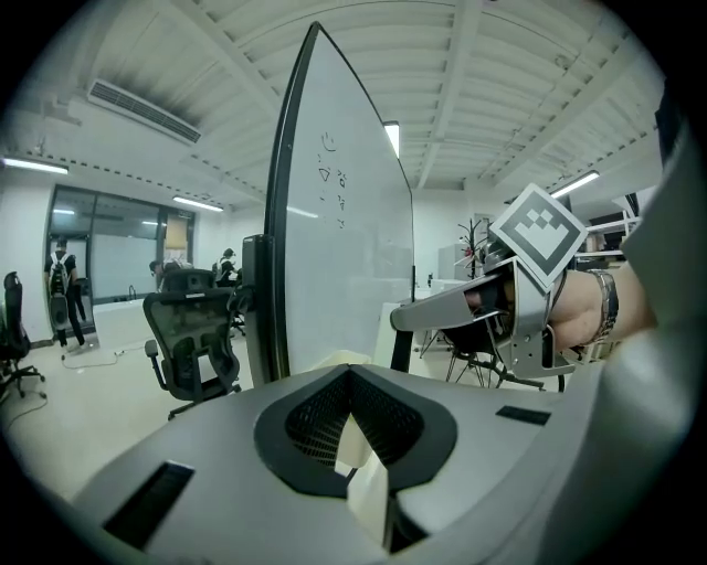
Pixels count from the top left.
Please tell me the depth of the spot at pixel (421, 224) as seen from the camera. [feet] The depth is 10 ft.
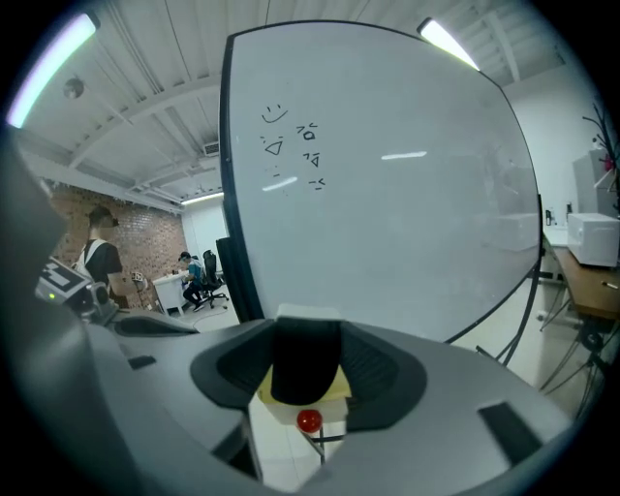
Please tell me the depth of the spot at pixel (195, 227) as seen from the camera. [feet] The depth is 10 ft.
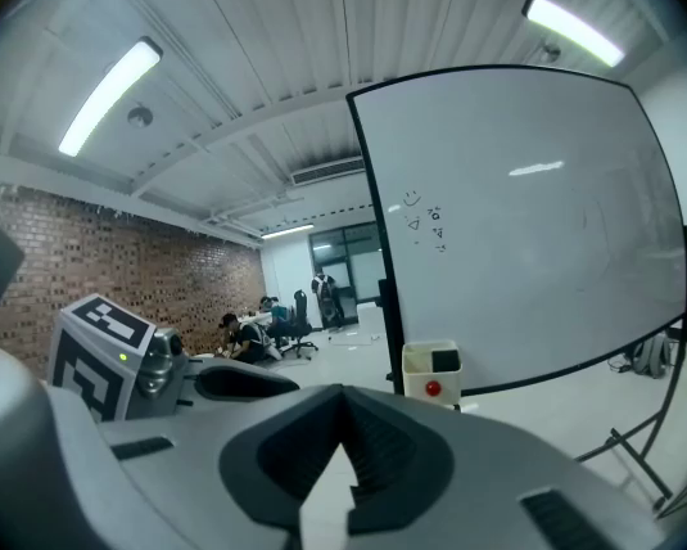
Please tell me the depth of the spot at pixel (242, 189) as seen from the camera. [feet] The depth is 9 ft.
